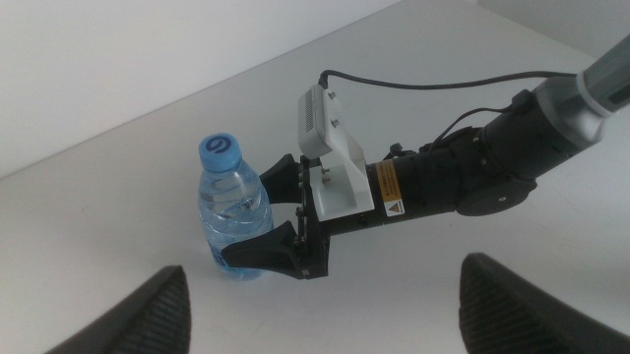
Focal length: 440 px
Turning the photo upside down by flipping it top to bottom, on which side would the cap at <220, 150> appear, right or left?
Left.
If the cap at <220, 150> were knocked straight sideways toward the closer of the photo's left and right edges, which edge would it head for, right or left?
Left.
